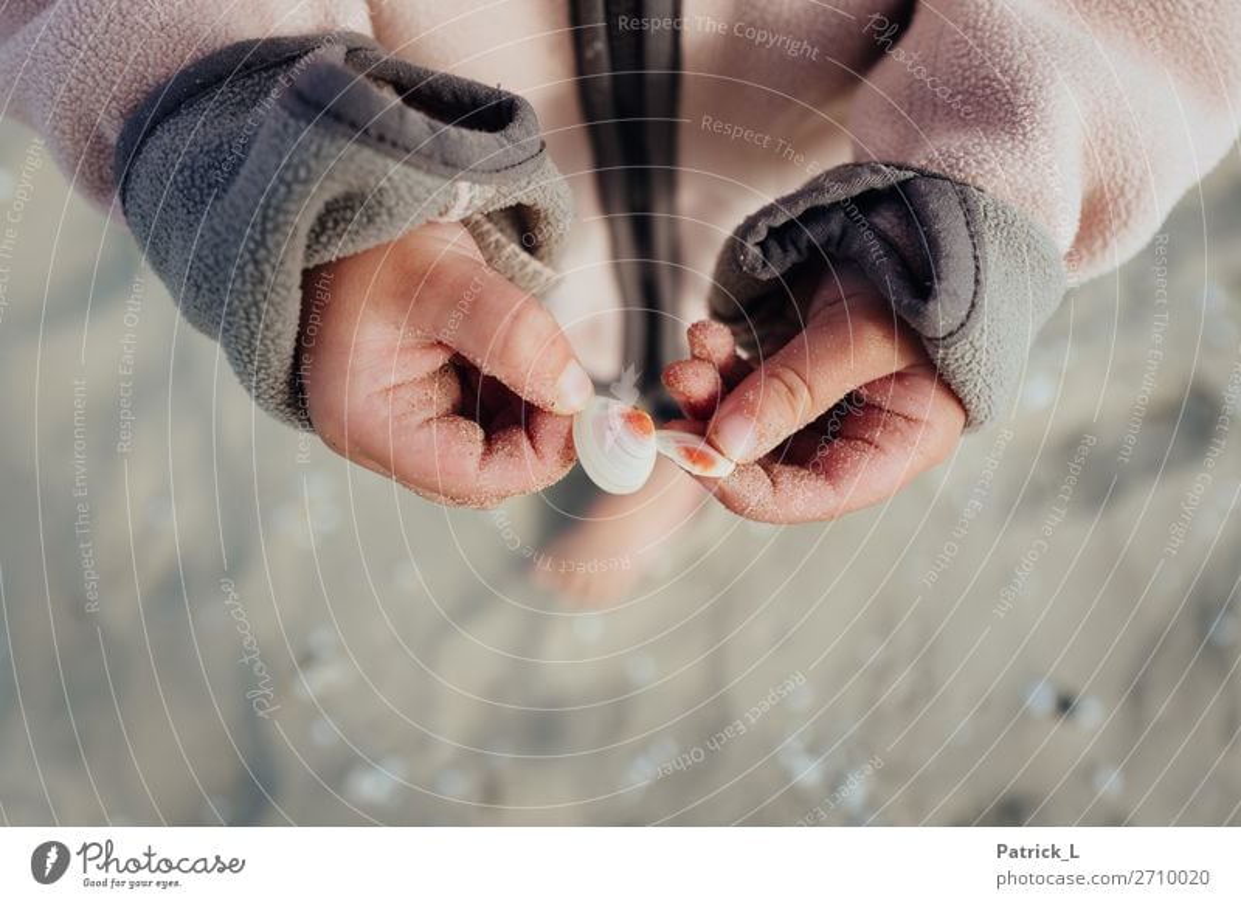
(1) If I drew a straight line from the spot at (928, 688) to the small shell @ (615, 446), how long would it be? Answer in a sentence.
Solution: The distance is about 17.7 cm.
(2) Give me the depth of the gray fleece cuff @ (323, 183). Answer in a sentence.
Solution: It's roughly 30.8 cm from the lens.
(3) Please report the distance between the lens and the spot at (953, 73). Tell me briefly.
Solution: 37.3 cm, roughly.
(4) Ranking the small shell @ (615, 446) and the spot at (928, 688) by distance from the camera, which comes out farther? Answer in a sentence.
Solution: My answer is the spot at (928, 688).
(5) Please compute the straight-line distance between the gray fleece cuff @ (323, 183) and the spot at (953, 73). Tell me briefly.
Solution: About 17.1 cm, straight-line.
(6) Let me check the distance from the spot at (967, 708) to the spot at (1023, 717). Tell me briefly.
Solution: Estimated: 1.8 cm.
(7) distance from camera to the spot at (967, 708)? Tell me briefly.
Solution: Maybe 46.0 cm.
